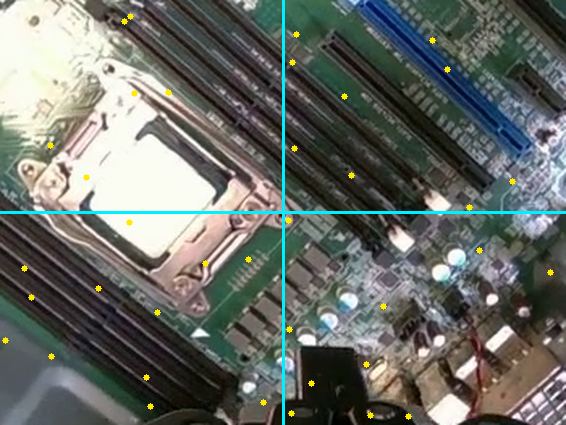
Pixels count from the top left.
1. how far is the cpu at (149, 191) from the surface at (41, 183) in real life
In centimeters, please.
Approx. 4.7cm.
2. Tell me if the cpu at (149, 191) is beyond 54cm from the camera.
No.
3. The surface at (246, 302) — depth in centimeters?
Approx. 28.4cm.
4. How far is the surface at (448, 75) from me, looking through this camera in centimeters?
Approx. 24.4cm.
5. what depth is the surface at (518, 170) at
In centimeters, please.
Approx. 26.5cm.
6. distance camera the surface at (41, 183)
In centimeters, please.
Approx. 26.6cm.
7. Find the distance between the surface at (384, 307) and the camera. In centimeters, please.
Approx. 28.4cm.
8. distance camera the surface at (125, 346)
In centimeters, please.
Approx. 28.8cm.
